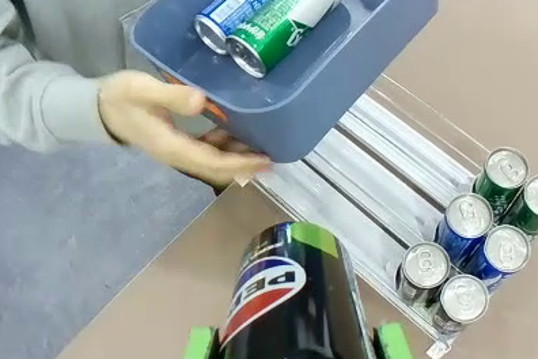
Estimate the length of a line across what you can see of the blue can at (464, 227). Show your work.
True size ≈ 4.7 cm
Edge pixels: (445, 214), (481, 239)
Apparent size = √((481 - 445)² + (239 - 214)²) = 44 px
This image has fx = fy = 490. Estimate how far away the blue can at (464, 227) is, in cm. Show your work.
Distance = focal length · true size / apparent size = 490 · 4.7 / 44 = 52.3 cm
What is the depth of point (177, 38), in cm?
49.3
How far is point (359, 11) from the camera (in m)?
0.51
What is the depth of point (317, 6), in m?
0.48
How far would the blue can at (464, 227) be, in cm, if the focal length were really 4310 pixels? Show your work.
Distance = focal length · true size / apparent size = 4310 · 4.7 / 44 = 460.4 cm
